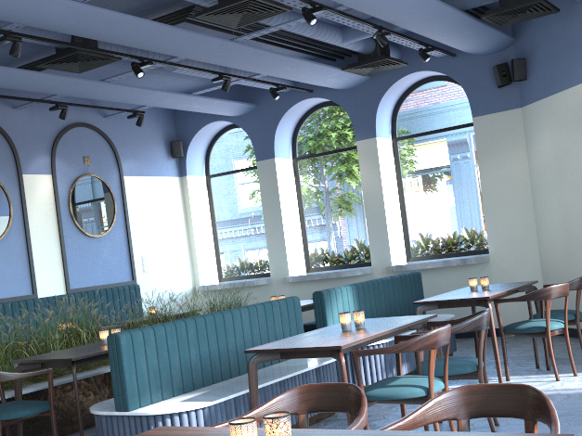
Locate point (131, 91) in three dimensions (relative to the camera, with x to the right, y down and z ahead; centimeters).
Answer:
(-187, -148, 965)

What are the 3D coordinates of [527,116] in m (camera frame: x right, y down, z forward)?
(2.74, -1.17, 9.75)

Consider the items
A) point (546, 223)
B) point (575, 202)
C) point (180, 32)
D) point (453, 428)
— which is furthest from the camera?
point (546, 223)

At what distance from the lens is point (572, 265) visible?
9.15 m

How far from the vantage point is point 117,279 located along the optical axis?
1113 centimetres

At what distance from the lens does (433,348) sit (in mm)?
4670

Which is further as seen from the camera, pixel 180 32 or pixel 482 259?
pixel 482 259

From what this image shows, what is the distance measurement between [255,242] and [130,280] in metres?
2.12

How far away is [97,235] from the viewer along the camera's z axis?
10.9 meters

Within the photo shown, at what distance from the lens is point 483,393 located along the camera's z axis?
2.82 meters

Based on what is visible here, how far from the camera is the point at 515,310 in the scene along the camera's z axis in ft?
32.7

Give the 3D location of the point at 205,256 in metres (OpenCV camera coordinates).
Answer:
(-1.32, 0.60, 12.68)

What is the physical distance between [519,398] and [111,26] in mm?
5288

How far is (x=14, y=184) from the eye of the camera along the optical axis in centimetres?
986

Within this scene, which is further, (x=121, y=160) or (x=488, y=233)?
(x=121, y=160)

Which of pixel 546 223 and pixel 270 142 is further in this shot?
pixel 270 142

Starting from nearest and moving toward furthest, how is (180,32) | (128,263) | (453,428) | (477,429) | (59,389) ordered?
(453,428) → (477,429) → (59,389) → (180,32) → (128,263)

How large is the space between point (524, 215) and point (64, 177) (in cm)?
575

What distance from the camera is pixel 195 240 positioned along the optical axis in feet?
41.1

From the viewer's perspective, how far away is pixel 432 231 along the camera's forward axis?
11.0 metres

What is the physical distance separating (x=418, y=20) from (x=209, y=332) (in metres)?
3.93

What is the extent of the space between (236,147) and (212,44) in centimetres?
461

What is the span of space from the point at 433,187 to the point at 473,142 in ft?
2.60
